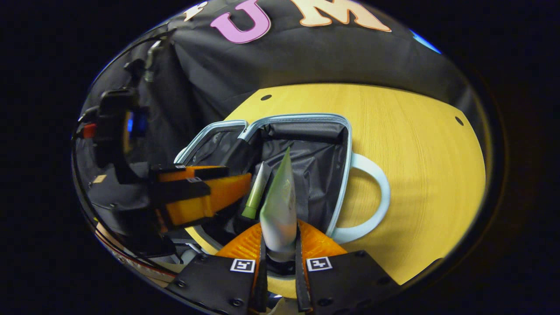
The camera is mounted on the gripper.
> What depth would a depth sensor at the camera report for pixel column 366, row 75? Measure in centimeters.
37.5
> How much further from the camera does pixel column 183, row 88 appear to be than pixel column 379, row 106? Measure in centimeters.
27.0
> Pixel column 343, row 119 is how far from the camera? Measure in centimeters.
24.1
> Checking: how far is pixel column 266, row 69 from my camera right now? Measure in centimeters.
52.1
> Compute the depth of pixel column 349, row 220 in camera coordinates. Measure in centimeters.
20.0
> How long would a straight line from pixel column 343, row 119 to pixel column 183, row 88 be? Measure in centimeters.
92.3
